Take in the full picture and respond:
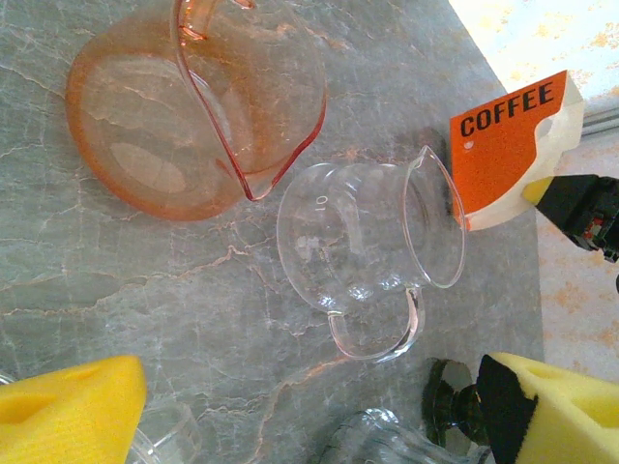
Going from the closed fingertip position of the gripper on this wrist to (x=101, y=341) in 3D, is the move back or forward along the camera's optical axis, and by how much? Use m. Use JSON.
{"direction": "forward", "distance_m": 0.081}

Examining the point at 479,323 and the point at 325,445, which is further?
the point at 479,323

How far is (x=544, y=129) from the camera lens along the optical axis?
368 millimetres

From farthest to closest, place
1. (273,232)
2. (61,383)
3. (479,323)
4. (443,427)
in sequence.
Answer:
(479,323), (443,427), (273,232), (61,383)

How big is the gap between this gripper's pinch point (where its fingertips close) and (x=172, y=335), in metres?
0.128

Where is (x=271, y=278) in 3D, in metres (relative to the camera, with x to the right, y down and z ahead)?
(-0.022, 0.030, 0.251)

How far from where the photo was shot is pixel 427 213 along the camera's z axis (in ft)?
0.759

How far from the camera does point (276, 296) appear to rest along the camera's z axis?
0.251 m

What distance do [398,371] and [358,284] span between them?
0.480 feet

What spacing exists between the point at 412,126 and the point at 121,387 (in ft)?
1.319

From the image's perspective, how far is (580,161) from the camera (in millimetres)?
762

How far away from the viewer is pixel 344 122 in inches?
13.05

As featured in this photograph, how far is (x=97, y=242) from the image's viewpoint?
0.179 m

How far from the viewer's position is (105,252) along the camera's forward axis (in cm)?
18.2

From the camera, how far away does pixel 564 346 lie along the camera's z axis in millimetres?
687

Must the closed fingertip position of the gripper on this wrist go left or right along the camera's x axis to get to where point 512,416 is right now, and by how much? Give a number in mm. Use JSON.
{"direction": "right", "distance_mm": 42}

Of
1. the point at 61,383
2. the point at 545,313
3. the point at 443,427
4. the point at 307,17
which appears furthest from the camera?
the point at 545,313

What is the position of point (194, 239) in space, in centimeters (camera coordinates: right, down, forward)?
(-6.2, 0.4, 21.5)

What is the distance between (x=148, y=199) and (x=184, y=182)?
2.7 cm

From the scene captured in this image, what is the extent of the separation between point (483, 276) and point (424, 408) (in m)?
0.220

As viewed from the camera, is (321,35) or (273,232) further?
(321,35)

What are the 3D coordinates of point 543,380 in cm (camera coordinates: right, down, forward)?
(4.7, 2.9, 7.4)

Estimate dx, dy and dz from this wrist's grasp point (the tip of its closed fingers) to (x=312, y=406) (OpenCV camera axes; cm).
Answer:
(0.4, 8.5, 16.8)

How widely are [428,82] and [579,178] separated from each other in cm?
20.2

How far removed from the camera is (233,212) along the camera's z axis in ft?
0.778

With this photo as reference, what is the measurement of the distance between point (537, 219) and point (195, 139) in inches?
30.87

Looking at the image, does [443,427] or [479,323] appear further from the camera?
[479,323]
